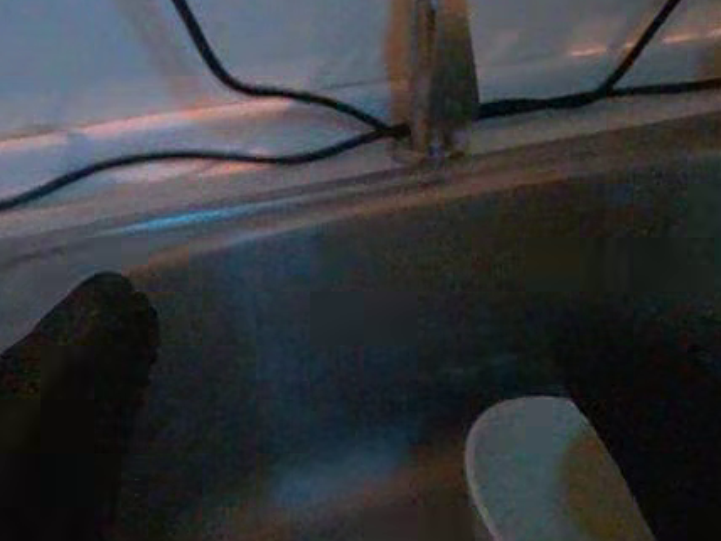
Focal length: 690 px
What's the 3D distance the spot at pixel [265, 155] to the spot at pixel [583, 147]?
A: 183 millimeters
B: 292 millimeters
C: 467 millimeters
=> A
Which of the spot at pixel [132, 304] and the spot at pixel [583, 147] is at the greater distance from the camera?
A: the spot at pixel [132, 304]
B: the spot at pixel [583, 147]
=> B
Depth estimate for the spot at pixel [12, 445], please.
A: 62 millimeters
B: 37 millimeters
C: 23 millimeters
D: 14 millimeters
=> A
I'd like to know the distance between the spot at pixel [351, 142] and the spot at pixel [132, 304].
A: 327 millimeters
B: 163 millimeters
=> A
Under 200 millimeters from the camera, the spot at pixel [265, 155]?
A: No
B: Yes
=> A
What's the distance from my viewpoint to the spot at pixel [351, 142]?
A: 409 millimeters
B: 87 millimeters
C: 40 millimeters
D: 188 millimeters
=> A
